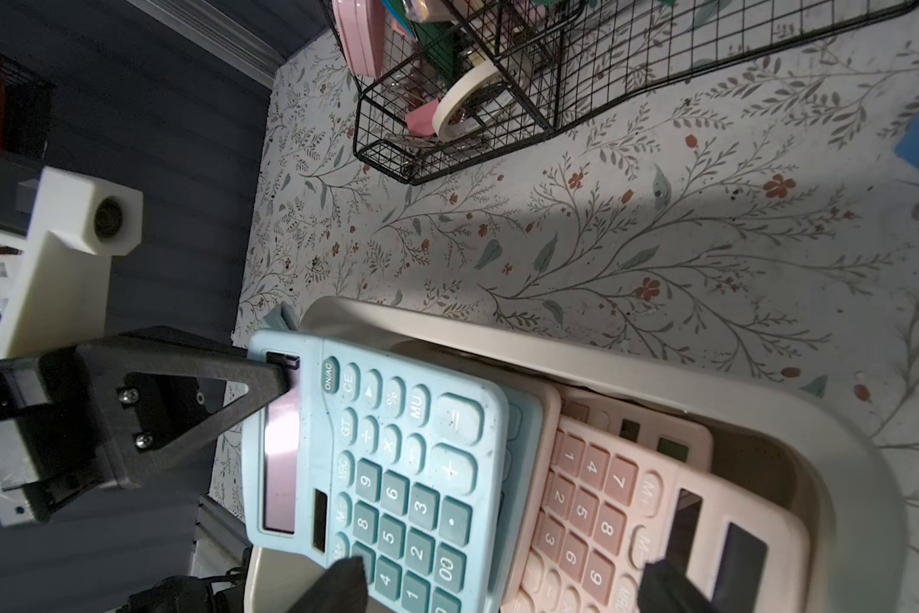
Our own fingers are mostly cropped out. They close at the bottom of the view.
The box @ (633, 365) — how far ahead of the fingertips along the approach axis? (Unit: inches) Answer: 2.0 inches
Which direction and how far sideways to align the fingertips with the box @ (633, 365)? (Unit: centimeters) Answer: right by 4.0 centimeters
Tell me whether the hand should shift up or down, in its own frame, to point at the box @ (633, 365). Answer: up
